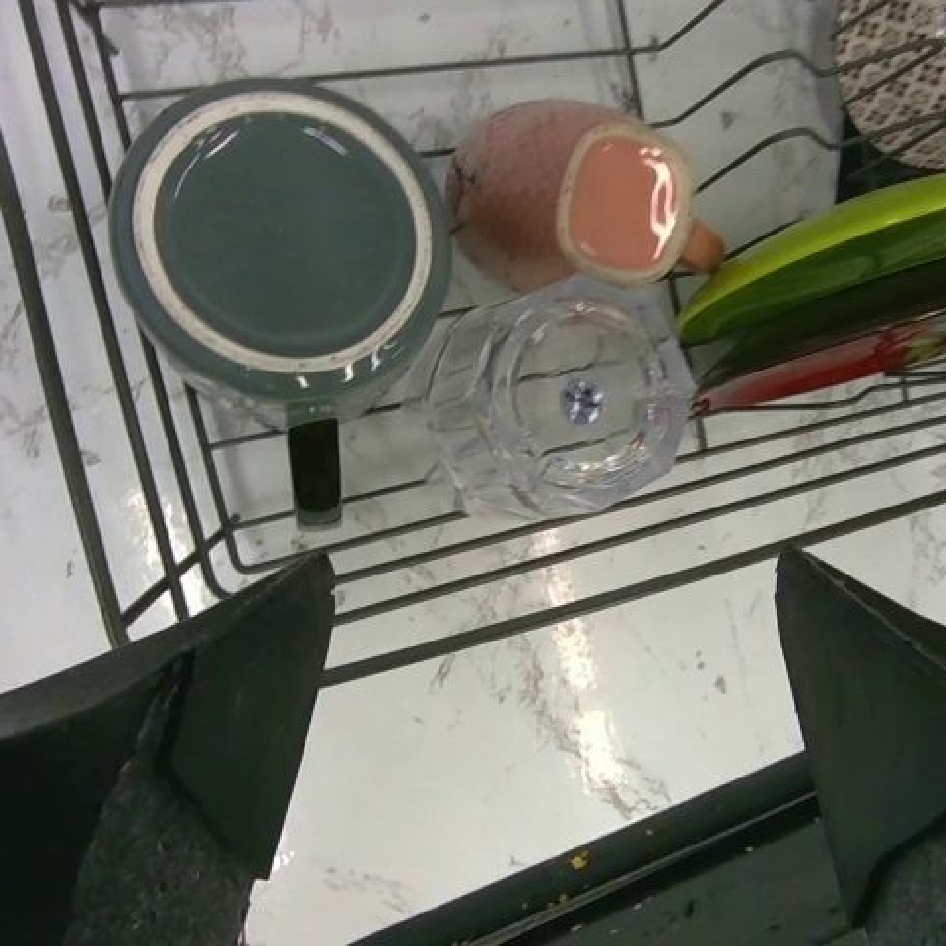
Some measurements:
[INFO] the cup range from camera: 7.6 in.
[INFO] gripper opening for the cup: 3.2 in.
